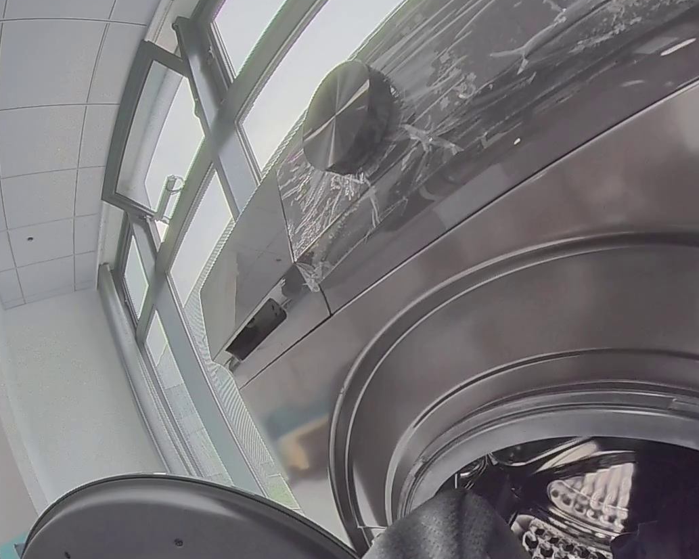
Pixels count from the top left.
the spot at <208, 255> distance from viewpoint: 2107 mm
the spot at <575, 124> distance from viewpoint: 111 mm
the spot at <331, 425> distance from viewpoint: 257 mm
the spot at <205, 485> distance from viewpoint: 274 mm
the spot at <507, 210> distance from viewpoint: 137 mm
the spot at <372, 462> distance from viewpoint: 243 mm
